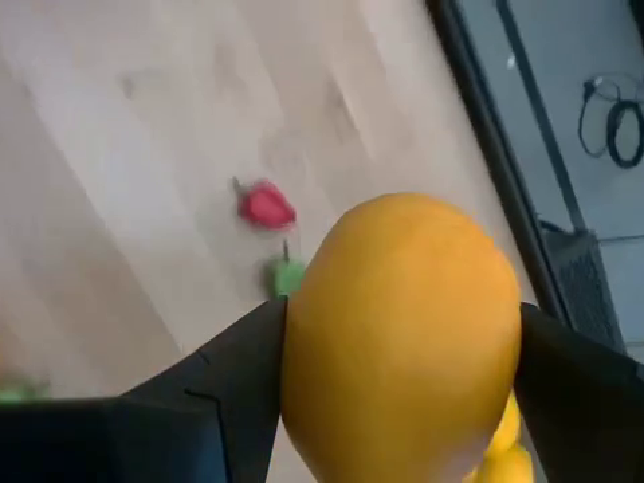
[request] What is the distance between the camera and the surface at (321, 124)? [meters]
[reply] Approximately 0.334 meters.
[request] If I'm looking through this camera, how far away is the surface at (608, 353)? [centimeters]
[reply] It's 7.4 centimeters away.
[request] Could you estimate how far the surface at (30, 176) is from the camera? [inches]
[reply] Looks like 10.5 inches.
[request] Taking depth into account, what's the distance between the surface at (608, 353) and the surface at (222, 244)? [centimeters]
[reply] Roughly 26.2 centimeters.
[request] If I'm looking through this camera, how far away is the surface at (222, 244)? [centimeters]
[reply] The depth is 30.7 centimeters.
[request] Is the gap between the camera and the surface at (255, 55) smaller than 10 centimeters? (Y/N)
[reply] N.
